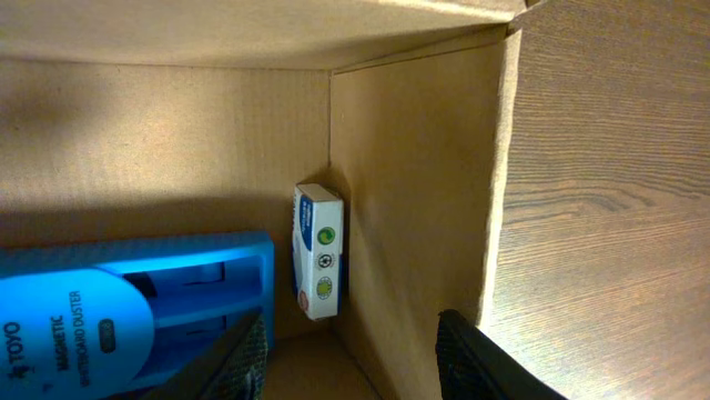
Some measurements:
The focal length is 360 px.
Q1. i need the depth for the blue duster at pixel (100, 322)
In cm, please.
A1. 11.9 cm.

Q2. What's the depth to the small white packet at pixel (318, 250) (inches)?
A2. 5.6 in.

